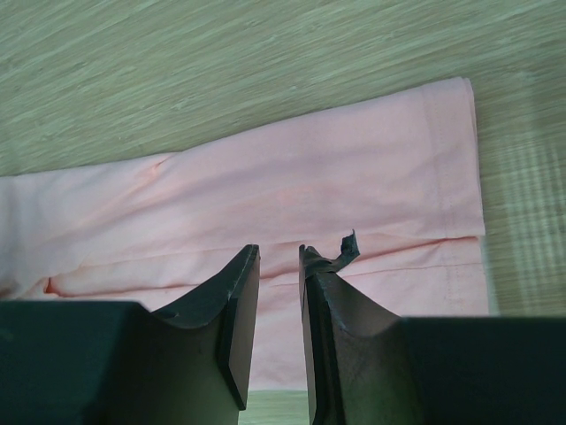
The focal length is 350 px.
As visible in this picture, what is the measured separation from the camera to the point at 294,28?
0.260 m

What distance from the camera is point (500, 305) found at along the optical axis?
0.246 meters

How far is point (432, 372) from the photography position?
31mm

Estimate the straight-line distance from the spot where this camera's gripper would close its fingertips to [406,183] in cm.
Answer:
14.0

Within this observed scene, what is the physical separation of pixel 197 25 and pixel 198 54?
2.3 centimetres

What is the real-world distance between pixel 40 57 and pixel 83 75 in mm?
56

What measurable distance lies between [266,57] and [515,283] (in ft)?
0.811

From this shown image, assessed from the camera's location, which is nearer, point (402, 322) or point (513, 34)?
point (402, 322)

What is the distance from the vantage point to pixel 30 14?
33.1cm

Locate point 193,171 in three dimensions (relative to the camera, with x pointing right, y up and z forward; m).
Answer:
(-0.079, 0.035, 0.300)

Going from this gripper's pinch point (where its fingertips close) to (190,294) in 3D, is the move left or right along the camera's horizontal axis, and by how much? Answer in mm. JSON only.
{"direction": "left", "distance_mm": 22}

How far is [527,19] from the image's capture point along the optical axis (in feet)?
0.712

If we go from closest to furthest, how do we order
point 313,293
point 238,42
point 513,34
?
point 313,293, point 513,34, point 238,42

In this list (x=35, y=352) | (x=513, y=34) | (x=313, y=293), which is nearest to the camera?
(x=35, y=352)

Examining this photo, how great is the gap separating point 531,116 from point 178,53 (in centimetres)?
27.0

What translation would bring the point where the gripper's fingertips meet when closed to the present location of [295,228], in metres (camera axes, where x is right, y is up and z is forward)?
(0.012, 0.004, 0.132)

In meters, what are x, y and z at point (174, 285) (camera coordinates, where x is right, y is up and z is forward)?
(-0.103, -0.069, 0.325)

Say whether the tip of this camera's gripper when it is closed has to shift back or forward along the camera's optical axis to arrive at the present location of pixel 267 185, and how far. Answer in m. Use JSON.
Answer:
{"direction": "forward", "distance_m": 0.133}

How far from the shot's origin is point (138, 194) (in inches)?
12.59

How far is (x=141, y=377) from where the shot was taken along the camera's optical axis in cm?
3.8

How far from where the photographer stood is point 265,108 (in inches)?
10.87

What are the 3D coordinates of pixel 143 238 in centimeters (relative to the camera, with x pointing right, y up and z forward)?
(-13.3, -2.5, 32.6)

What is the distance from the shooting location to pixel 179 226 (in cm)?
31.3

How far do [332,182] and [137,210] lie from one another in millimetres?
185

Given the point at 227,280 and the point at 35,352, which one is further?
the point at 227,280

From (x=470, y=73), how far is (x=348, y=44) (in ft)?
0.282

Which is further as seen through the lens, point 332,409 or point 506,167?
point 506,167
